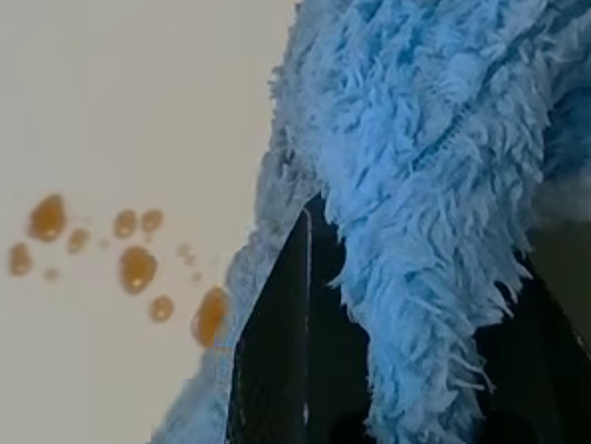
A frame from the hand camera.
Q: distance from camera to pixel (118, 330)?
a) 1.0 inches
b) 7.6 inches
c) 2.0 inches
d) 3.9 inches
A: b
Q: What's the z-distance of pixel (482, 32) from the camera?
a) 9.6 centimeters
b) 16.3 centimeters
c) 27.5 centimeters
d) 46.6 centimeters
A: a
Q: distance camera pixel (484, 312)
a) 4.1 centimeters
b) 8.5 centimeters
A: b
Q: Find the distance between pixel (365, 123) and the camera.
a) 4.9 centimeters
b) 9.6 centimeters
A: b
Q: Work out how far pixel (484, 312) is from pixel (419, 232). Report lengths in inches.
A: 0.4 inches
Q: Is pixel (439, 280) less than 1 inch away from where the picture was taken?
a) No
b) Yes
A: a
